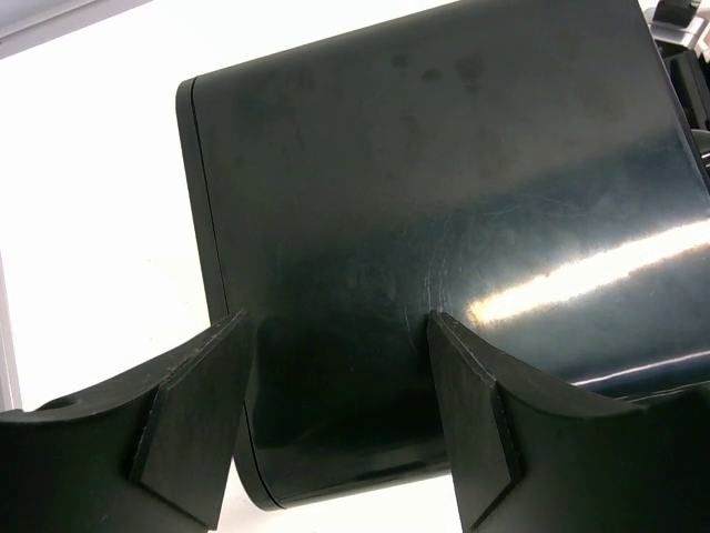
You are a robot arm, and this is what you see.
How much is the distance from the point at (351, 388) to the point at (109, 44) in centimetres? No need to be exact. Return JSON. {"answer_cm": 44}
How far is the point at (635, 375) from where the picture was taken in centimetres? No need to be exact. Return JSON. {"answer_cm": 14}
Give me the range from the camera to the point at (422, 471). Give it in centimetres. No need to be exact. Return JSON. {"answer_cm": 15}
